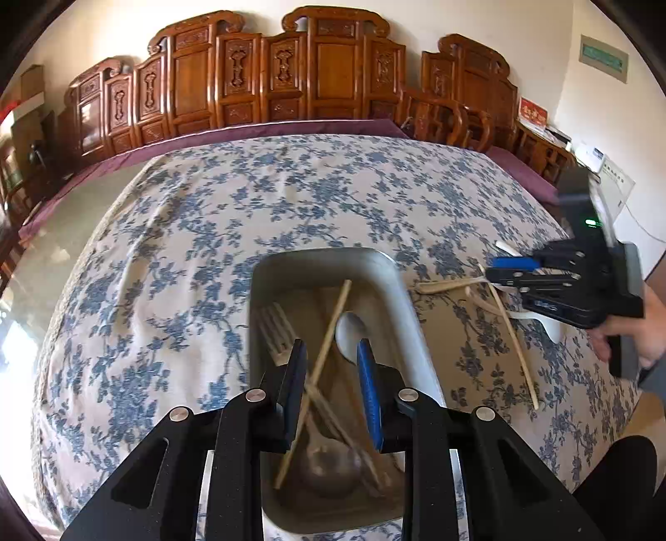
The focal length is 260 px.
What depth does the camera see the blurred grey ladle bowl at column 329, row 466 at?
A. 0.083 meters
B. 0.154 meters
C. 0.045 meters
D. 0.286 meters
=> B
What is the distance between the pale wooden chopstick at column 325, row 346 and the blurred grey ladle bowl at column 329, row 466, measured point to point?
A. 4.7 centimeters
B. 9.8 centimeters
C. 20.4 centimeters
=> B
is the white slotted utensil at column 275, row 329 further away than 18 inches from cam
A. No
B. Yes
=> A
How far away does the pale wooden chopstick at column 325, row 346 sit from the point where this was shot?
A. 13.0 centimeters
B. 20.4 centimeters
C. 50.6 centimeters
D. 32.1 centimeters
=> B
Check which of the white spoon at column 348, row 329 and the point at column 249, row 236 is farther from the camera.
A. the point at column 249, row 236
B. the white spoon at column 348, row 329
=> A
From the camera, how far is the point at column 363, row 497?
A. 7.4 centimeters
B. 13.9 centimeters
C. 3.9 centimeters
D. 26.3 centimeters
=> B
